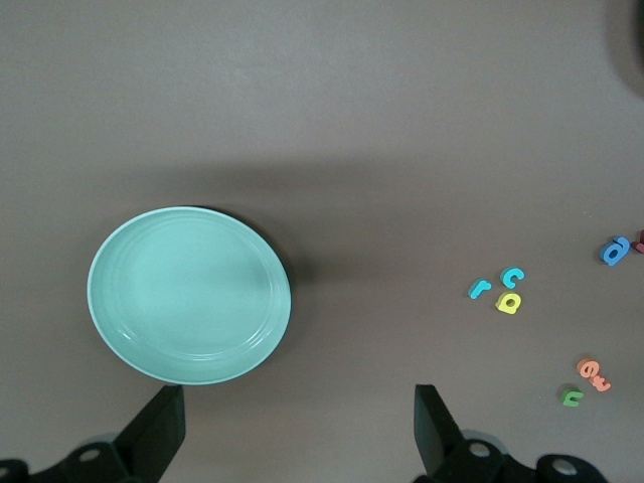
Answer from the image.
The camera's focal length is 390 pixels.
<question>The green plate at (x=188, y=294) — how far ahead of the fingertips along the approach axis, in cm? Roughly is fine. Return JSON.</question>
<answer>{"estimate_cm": 25}</answer>
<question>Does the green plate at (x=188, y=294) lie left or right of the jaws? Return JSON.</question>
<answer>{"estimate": "left"}</answer>
